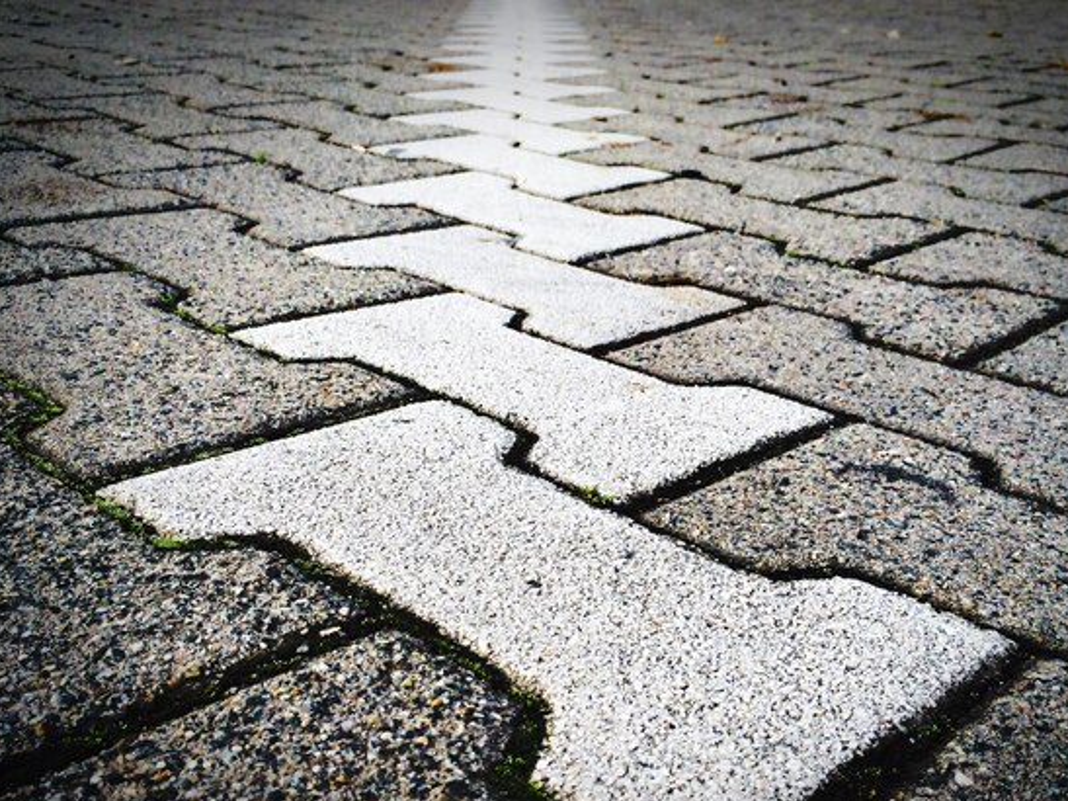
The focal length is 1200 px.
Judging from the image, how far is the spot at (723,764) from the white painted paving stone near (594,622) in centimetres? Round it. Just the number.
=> 5
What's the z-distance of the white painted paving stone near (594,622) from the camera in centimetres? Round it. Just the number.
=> 27
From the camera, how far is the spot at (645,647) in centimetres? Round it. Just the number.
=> 27
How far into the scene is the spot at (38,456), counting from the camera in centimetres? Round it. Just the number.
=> 33
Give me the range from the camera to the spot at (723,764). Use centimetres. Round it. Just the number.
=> 24
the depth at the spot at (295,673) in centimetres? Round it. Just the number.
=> 26
